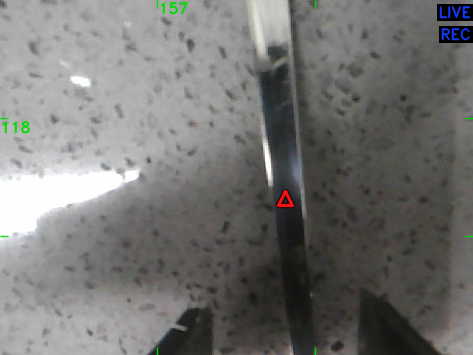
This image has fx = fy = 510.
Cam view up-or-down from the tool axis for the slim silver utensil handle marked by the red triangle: up
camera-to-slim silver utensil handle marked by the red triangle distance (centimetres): 12.3
